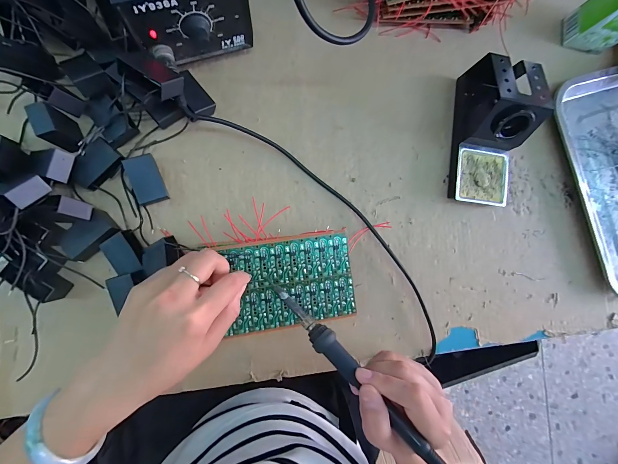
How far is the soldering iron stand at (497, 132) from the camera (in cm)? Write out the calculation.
Edge pixels: (508, 57), (495, 206)
True size ≈ 17.8 cm
Size in the image = √((508 - 495)² + (206 - 57)²) = 150 px
Focal length ≈ 280 px
Depth = focal length × true size / size in the image = 280 × 17.8 / 150 = 33.2 cm
